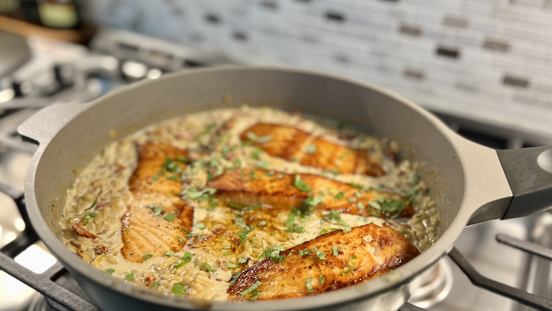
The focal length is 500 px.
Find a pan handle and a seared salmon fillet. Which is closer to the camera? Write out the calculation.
Pan handle: pixel (49, 122), depth ≈ 29.8 cm
Seared salmon fillet: pixel (295, 196), depth ≈ 33.0 cm
Compare the depths: 29.8 < 33.0
Closer to the camera: pan handle
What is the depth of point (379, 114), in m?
0.373
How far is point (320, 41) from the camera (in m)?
0.463
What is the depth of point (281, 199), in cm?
32.9
